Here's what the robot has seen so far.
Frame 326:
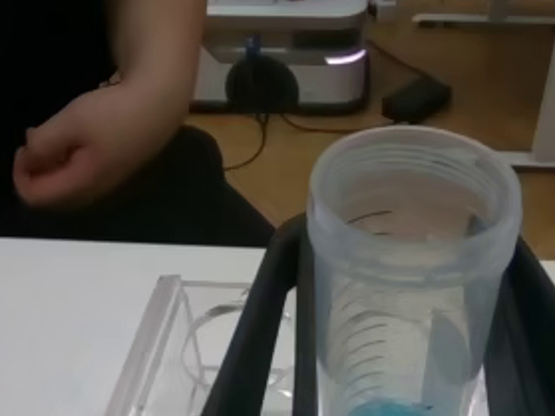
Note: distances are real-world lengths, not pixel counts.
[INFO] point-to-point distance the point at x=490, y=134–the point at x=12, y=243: 1.61 meters.
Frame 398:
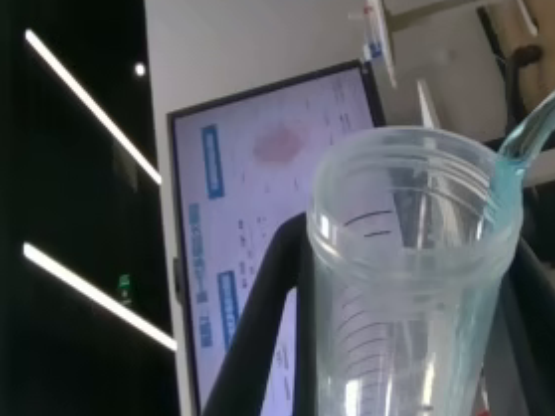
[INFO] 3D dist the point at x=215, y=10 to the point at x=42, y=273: 2.34 meters.
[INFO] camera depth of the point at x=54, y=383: 4.77 meters.
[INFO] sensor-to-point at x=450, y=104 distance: 3.72 meters.
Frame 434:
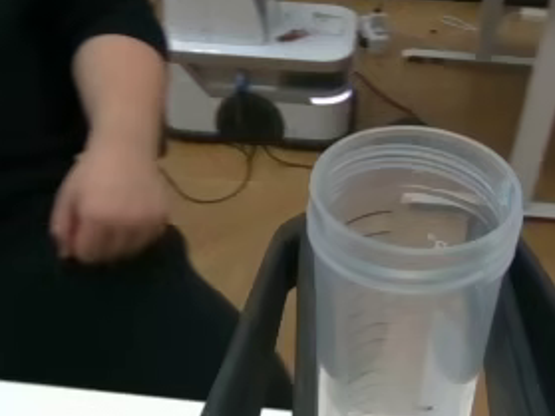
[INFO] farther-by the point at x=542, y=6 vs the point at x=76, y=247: 2.32 meters.
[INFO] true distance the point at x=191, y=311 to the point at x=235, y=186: 1.19 meters.
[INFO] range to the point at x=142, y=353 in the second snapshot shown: 5.46 meters.
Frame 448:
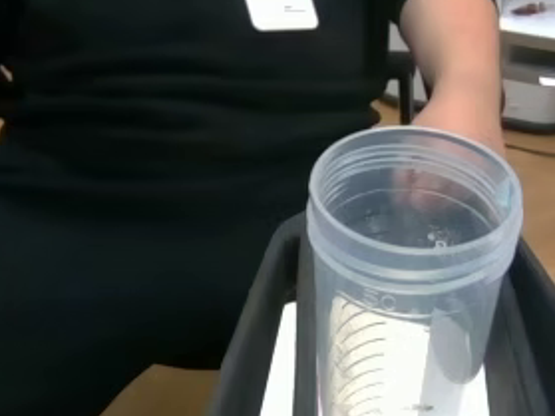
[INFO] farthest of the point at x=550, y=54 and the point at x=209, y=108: The point at x=550, y=54.
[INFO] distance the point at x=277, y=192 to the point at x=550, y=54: 1.38 meters.
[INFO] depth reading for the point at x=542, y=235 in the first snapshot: 1.38 meters.
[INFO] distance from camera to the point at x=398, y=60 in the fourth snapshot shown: 0.90 meters.
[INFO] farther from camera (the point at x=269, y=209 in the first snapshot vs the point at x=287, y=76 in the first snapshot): The point at x=287, y=76 in the first snapshot.
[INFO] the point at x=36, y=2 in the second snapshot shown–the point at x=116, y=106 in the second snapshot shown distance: 1.03 meters.
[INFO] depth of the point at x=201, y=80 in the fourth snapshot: 0.59 meters.
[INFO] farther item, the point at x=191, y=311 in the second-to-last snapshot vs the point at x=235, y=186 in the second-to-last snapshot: The point at x=235, y=186 in the second-to-last snapshot.
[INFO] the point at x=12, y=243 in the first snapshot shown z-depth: 0.31 meters.
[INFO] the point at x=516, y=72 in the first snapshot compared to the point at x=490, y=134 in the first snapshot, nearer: The point at x=490, y=134 in the first snapshot.
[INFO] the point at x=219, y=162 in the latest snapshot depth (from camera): 0.60 meters.
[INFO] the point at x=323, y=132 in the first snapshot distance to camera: 1.79 meters.
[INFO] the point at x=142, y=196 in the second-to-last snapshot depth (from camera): 0.63 meters.
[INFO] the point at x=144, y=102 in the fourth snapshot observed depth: 0.59 meters.
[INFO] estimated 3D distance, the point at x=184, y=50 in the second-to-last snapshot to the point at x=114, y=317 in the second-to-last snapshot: 1.35 meters.
